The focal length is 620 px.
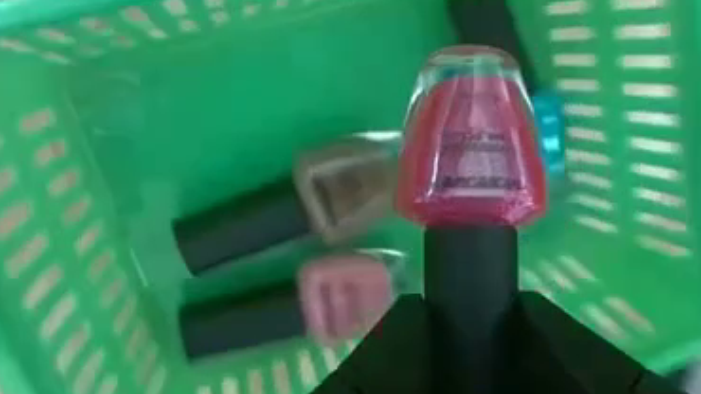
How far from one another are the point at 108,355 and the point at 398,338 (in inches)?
3.49

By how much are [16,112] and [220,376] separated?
0.084m

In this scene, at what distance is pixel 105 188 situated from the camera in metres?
0.164

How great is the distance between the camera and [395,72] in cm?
17.0

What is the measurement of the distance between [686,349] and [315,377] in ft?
0.319

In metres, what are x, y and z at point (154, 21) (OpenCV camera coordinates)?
(-0.040, -0.036, 0.131)

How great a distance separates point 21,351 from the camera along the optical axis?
0.117 m

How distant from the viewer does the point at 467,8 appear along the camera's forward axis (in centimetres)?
16.3

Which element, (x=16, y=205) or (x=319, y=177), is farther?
(x=319, y=177)

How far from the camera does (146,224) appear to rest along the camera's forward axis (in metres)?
0.168

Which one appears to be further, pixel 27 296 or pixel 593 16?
pixel 593 16

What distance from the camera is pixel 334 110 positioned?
0.170 meters

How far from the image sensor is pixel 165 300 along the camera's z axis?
17.4 cm

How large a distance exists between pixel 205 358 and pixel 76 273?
0.144ft

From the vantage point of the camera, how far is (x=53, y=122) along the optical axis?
151 millimetres

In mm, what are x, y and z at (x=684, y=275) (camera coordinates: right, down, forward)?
(85, 20, 147)

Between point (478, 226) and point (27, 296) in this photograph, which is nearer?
point (478, 226)
